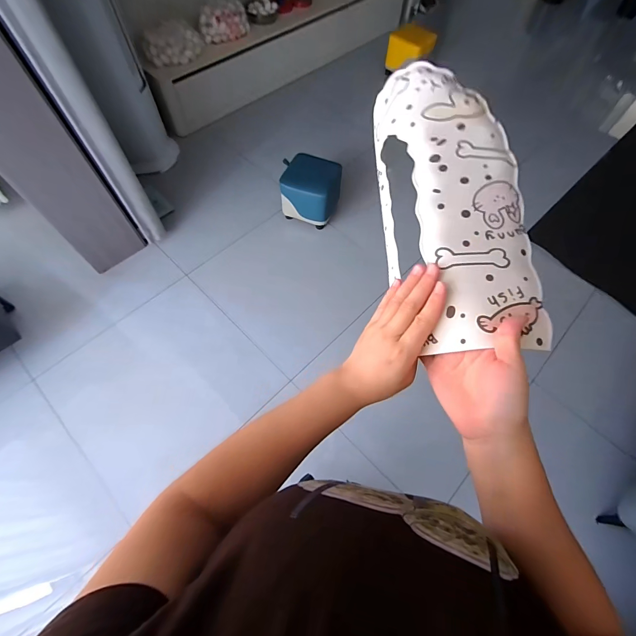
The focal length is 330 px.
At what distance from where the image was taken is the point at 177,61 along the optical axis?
6.433 ft

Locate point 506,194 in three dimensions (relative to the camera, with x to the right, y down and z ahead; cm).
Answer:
(21.3, -14.0, 36.8)

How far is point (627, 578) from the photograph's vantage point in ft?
4.099

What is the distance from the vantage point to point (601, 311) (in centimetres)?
176.9

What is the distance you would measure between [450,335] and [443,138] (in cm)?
24.6

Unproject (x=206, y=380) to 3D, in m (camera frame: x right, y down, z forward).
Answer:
(-0.795, 0.442, 2.365)

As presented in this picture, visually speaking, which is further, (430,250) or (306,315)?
(306,315)

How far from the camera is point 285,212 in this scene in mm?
1925

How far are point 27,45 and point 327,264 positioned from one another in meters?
1.427

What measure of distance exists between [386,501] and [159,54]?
250.0 centimetres

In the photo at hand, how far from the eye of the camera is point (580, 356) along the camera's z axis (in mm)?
1864

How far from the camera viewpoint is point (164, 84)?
1.952m

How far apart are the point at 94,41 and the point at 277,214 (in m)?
1.018

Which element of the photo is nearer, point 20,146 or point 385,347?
point 385,347

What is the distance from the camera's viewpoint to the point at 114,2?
1.469 m

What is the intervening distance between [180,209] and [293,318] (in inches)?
36.53

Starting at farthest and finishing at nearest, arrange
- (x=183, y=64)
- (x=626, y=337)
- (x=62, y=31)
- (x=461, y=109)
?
(x=183, y=64)
(x=626, y=337)
(x=62, y=31)
(x=461, y=109)

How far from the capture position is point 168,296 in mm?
2028

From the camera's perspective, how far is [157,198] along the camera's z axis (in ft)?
6.379

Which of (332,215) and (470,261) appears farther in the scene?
(332,215)

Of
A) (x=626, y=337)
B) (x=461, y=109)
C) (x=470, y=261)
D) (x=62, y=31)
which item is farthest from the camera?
(x=626, y=337)

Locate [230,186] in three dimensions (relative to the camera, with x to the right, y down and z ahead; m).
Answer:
(-0.512, -0.772, 1.943)

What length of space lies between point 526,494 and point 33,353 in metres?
2.462
